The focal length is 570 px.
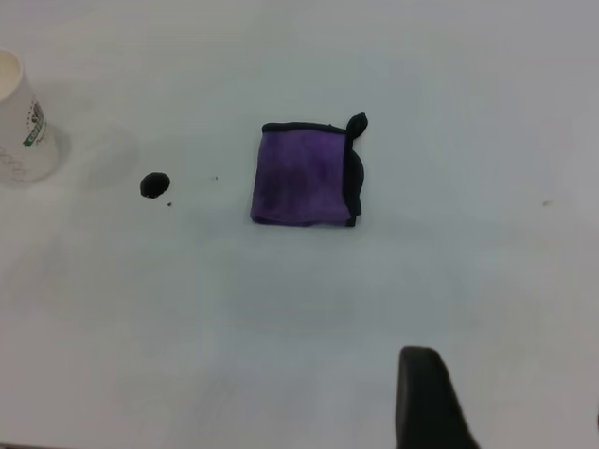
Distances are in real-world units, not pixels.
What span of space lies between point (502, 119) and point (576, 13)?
19.9cm

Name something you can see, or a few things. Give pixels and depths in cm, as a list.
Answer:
- purple rag (305,176): 58.6 cm

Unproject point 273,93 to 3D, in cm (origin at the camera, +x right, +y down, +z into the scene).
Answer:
(-3.1, -15.2, 66.8)

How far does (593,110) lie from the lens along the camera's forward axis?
0.619 m

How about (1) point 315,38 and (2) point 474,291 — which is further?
(1) point 315,38

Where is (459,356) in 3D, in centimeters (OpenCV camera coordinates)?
(13.5, 11.2, 48.9)

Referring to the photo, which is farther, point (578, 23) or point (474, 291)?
point (578, 23)

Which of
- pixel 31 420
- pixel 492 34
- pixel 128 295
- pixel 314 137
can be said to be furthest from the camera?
pixel 492 34

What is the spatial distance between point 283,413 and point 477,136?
1.140ft

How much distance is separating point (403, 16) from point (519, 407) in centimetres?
48.1

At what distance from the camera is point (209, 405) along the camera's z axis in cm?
48.1

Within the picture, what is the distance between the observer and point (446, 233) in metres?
0.553

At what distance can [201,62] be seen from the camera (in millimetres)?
703

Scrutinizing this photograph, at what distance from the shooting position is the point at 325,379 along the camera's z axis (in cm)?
48.6

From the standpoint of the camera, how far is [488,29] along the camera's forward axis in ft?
2.286

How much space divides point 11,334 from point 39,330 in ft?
0.084

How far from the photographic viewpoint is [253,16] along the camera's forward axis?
742 mm

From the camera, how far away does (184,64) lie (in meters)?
0.703
